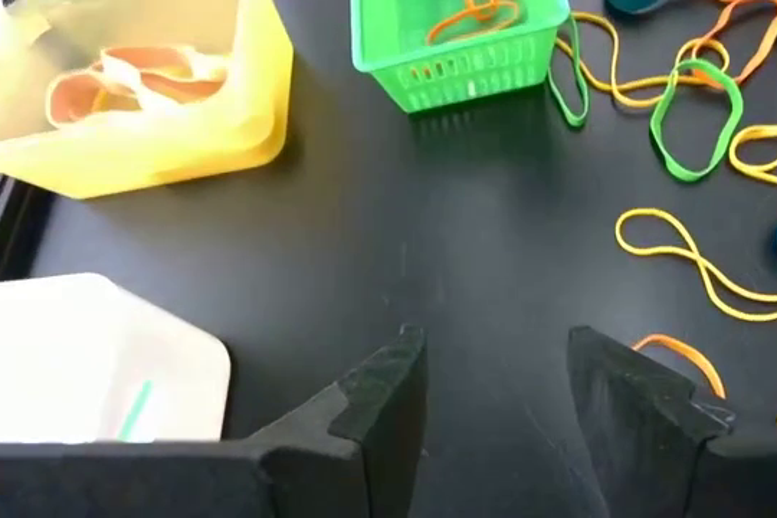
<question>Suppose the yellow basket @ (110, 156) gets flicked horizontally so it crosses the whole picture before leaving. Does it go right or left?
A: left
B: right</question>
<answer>B</answer>
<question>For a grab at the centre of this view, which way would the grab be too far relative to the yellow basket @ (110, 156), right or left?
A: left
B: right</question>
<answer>B</answer>
